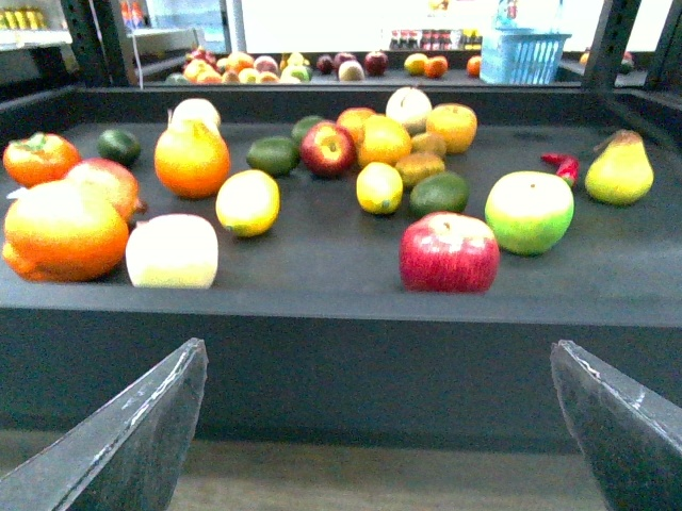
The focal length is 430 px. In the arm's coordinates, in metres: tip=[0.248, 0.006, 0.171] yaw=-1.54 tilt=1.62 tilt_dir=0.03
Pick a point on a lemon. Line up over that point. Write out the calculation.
Lemon: at (380, 188)
Going straight down, the gripper lands: below the picture
Error right in the picture ≈ 0.034 m
Error up in the picture ≈ 0.416 m
Picture right, in the arm's axes = (cos(yaw), sin(yaw)) = (cos(-1.54), sin(-1.54)) = (0.031, -1.000)
Picture up, in the arm's axes = (-sin(yaw), cos(yaw)) = (1.000, 0.031)
Move = error right × picture right + error up × picture up = 0.034 × (0.031, -1.000) + 0.416 × (1.000, 0.031) = (0.417, -0.021) m
Goal = tip + move = (0.248, 0.006) + (0.417, -0.021) = (0.665, -0.015) m
Length of the move = √(0.417² + (-0.021)²) = 0.418 m
Already lined up (within 0.02 m)? 0.418 ≥ 0.02, so no
